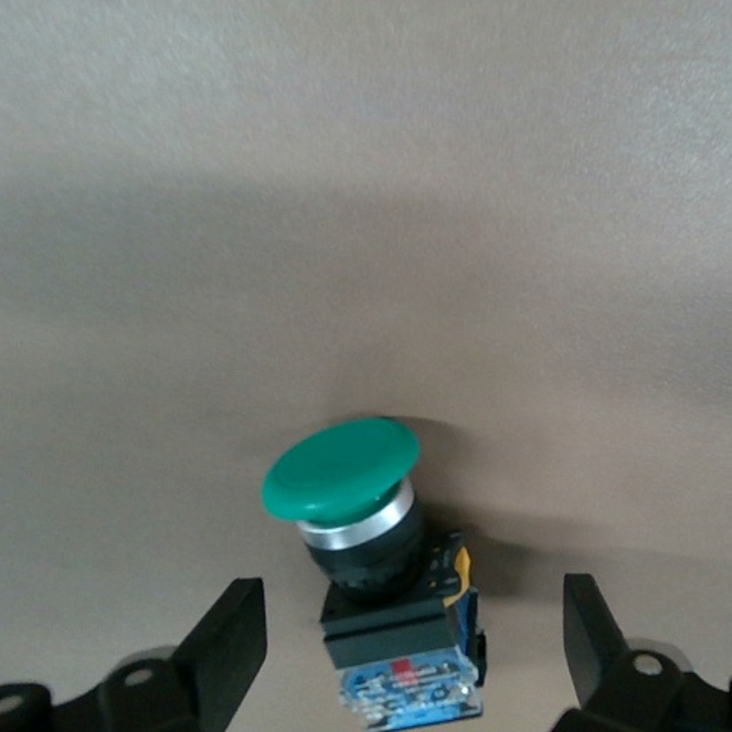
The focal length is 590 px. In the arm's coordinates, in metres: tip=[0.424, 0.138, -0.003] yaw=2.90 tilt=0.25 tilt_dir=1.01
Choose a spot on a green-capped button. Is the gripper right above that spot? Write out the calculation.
Green-capped button: pixel (331, 479)
Going straight down, the gripper lands at: (416, 596)
Gap right in the image ≈ -0.015 m
Gap up in the image ≈ 0.045 m
Image right, in the arm's axes = (cos(yaw), sin(yaw)) = (cos(2.90), sin(2.90)) = (-0.971, 0.239)
Image up, in the arm's axes = (-sin(yaw), cos(yaw)) = (-0.239, -0.971)
Move = gap right · image right + gap up · image up = -0.015 · (-0.971, 0.239) + 0.045 · (-0.239, -0.971) = (0.004, -0.047) m
Goal = tip + move = (0.424, 0.138) + (0.004, -0.047) = (0.428, 0.091) m
Length of the move = √(0.004² + (-0.047)²) = 0.047 m
Lined up (within 0.02 m)? 0.047 ≥ 0.02, so no
